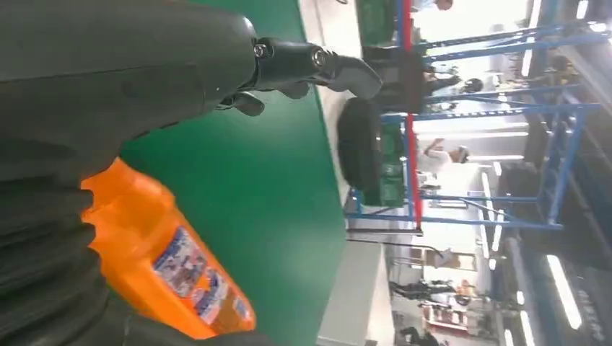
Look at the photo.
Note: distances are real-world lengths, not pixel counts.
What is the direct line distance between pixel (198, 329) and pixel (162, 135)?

approx. 0.203 m

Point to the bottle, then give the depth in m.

(173, 267), 0.279 m

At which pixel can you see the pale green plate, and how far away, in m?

There isn't a pale green plate in this view.

